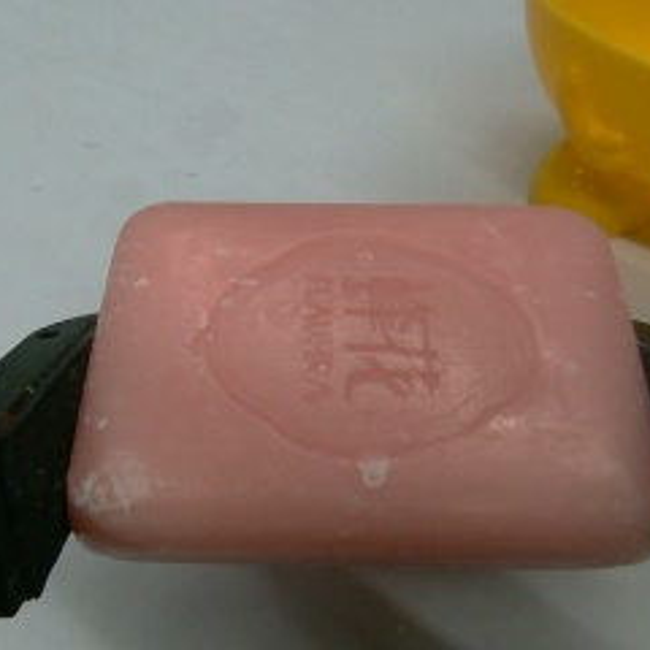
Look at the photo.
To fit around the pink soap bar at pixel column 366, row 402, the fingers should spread 5 cm.
